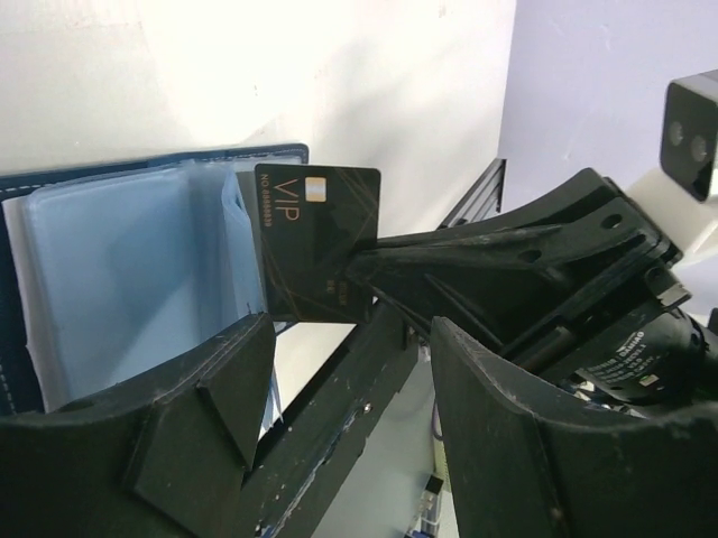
Which direction should a lid resting on the black card at (318, 210) be shifted in the image to cover the wallet instead, left or right?
A) right
B) left

B

Is the wallet neither left of the centre nor in the exact middle of the photo?
A) no
B) yes

A

